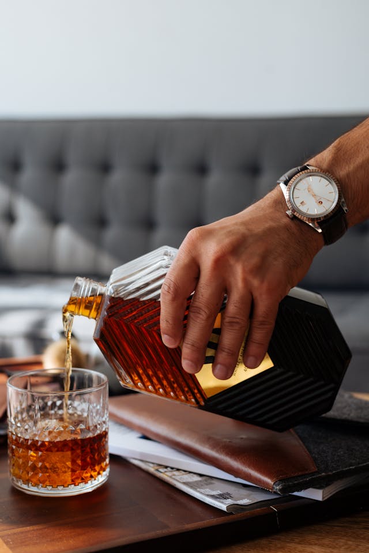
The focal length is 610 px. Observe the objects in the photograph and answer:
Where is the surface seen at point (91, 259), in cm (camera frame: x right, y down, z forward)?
(-38, -7, 250)

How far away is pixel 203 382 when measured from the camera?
1.99 feet

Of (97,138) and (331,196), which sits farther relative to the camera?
(97,138)

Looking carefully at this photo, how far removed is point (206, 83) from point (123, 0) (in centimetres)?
54

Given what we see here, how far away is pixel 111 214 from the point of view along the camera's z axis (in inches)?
98.2

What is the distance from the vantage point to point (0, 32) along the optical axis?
9.55 feet

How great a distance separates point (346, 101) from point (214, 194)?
0.74 m

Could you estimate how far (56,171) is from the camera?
2.59 meters

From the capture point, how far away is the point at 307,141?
2301mm

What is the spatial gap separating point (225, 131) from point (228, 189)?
0.78ft

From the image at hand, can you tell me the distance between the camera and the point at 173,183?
95.6 inches

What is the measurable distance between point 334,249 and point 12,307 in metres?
1.17

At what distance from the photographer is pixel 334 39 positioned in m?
2.56

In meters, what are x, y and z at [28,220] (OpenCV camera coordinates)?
(-0.66, -0.24, 2.57)

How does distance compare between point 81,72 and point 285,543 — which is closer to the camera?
point 285,543

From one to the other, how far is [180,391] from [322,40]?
91.0 inches

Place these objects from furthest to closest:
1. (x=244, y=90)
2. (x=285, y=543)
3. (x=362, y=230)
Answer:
1. (x=244, y=90)
2. (x=362, y=230)
3. (x=285, y=543)

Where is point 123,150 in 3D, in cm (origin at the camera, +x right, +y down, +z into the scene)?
(-25, -52, 250)

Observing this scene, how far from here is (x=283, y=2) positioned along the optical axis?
2.57 metres

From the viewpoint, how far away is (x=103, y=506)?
0.55m

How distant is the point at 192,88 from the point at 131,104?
0.29 meters

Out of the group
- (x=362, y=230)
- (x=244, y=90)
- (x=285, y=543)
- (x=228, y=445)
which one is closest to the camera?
(x=285, y=543)

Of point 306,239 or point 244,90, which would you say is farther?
point 244,90
